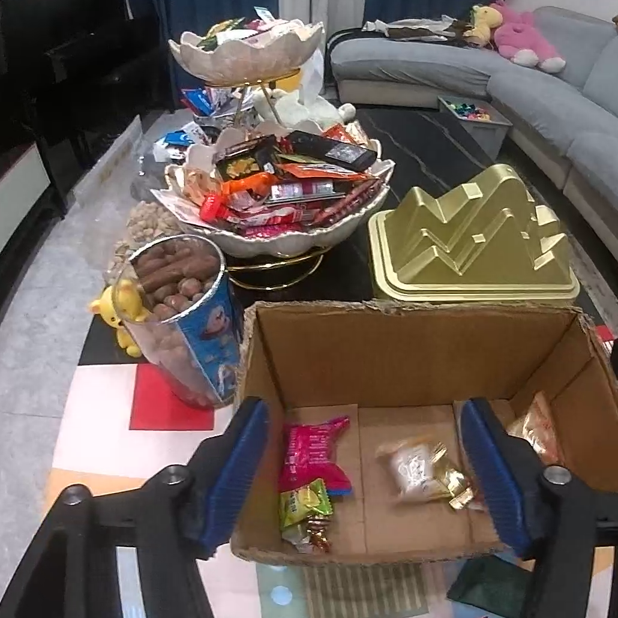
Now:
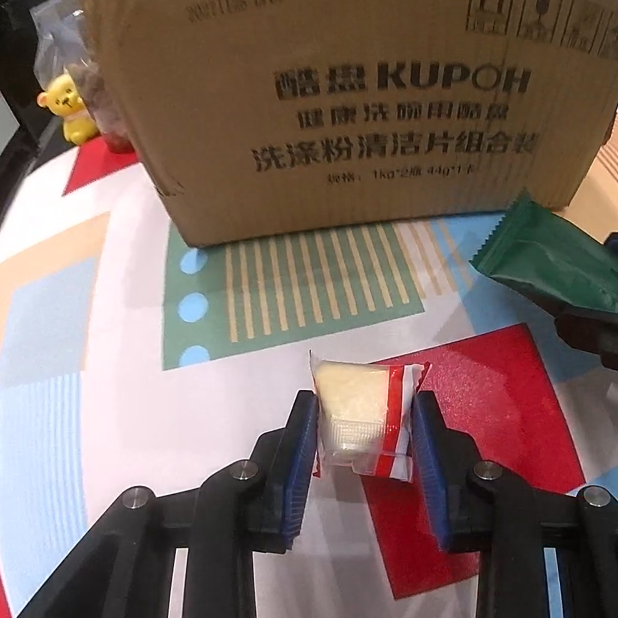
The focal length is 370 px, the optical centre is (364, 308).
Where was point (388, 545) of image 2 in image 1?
out of view
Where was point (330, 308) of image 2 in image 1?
[373, 607]
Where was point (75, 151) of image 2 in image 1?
[133, 369]
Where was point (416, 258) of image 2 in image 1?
[429, 579]
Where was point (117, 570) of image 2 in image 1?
on the gripper
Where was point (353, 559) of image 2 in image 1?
out of view
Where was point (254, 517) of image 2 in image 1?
on the gripper
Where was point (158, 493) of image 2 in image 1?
out of view
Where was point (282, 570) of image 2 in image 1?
out of view
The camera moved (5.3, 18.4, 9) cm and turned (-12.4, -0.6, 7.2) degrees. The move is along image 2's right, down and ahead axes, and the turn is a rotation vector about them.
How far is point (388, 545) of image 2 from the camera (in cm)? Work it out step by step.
Match in image 1: out of view, so can't triangulate
Estimated depth ≈ 12.7 cm
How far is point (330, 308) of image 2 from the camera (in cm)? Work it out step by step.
Match in image 1: (373, 607)
Lens distortion: too large to triangulate
Estimated depth ≈ 17.9 cm
